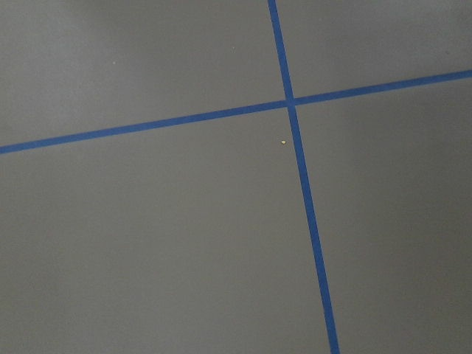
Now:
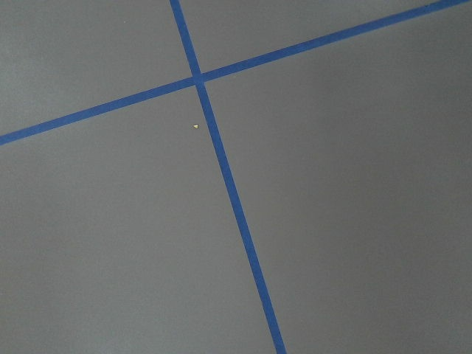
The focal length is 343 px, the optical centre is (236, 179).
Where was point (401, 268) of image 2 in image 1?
[461, 299]
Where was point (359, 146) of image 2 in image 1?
[430, 180]
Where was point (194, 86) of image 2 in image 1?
[286, 108]
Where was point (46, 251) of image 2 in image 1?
[134, 233]
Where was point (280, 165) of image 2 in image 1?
[355, 187]
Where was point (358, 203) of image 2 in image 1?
[424, 231]
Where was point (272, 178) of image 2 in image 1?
[347, 197]
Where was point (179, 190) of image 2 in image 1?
[261, 196]
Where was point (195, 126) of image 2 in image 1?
[283, 142]
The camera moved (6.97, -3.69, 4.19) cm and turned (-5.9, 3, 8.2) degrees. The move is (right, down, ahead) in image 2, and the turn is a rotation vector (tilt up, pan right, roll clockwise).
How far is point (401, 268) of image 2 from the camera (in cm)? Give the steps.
In image 1: (461, 299)
Lens distortion: small
With the camera's turn undone = (461, 299) rotated by (5.9, -3, -8.2) degrees = (442, 228)
Disparity in x = 442 - 401 = 41 px
Pixels from centre = 442 - 236 = 206 px
Depth = (focal length * move right - pixels from centre * move ahead) / disparity = (343 * 6.97 - 206 * 4.19) / 41 = (2390.71 - 863.14) / 41 = 1527.57 / 41 = 37.3 cm
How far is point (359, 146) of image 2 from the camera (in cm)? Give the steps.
In image 1: (430, 180)
Lens distortion: small
With the camera's turn undone = (430, 180) rotated by (5.9, -3, -8.2) degrees = (404, 119)
Disparity in x = 404 - 359 = 45 px
Pixels from centre = 404 - 236 = 168 px
Depth = (focal length * move right - pixels from centre * move ahead) / disparity = (343 * 6.97 - 168 * 4.19) / 45 = (2390.71 - 703.92) / 45 = 1686.79 / 45 = 37.5 cm
